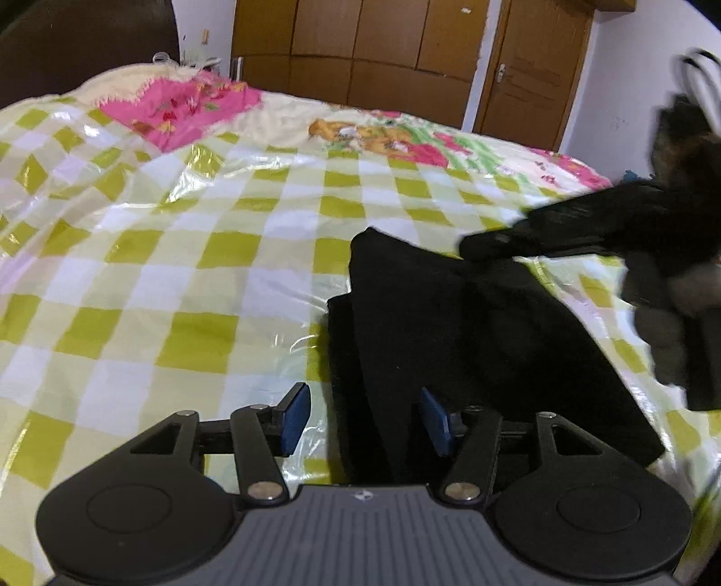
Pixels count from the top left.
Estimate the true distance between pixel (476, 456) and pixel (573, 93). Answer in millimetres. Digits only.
3574
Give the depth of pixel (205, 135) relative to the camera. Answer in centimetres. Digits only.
55.7
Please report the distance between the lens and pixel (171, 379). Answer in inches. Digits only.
7.8
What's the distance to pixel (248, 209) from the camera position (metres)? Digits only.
0.367
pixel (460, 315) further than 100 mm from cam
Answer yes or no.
yes
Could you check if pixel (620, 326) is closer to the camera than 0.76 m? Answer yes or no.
yes
